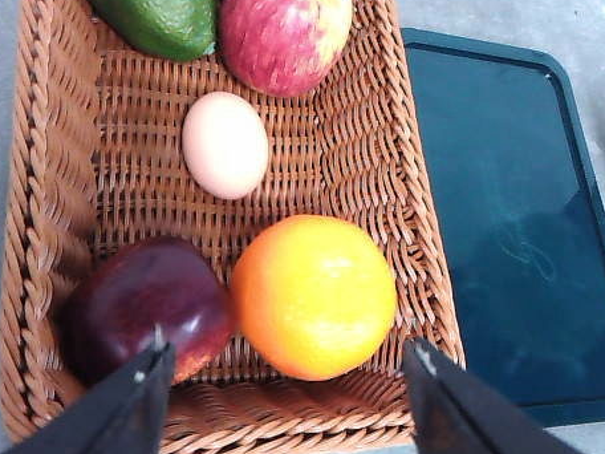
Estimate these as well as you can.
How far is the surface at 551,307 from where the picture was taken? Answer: 39.7 cm
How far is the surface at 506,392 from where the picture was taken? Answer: 36.2 cm
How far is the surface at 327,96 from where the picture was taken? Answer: 36.5 cm
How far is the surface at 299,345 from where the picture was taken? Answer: 25.8 cm
